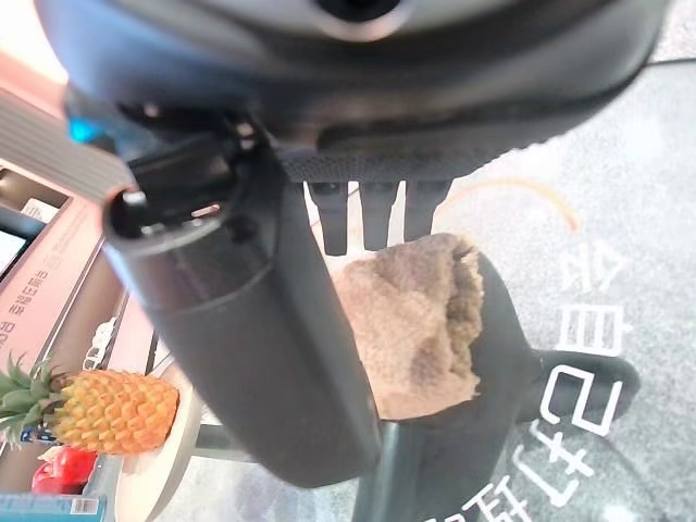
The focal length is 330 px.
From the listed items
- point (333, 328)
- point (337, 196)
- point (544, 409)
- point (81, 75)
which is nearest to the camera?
point (81, 75)

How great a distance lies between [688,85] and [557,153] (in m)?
0.061

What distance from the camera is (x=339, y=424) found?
0.077 metres

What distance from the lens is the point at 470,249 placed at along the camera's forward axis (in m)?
0.163

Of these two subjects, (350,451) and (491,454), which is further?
(491,454)

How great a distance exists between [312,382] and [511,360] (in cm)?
13.4

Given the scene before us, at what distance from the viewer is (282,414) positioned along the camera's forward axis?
0.236 ft

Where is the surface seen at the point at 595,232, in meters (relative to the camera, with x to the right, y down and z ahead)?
(0.123, -0.019, 0.162)

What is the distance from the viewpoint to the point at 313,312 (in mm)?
65

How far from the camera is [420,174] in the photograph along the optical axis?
6.6 centimetres

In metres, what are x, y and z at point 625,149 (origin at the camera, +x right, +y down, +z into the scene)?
(0.142, -0.062, 0.166)

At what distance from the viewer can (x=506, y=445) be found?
15.5 centimetres

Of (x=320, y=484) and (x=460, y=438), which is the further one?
(x=460, y=438)

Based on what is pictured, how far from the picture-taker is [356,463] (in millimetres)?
87

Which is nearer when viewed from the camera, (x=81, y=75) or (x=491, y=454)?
(x=81, y=75)

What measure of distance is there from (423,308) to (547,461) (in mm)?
82

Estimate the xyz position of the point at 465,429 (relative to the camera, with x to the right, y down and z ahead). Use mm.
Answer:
(63, 83, 172)

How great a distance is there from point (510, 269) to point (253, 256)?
0.176 metres

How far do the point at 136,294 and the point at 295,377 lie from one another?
33mm

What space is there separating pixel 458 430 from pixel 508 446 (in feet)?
0.088

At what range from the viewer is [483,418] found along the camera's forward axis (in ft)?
0.549

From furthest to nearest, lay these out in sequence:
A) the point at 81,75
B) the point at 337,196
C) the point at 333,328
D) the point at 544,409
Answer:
the point at 544,409 > the point at 337,196 > the point at 333,328 > the point at 81,75

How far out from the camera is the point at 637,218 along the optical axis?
0.149 metres
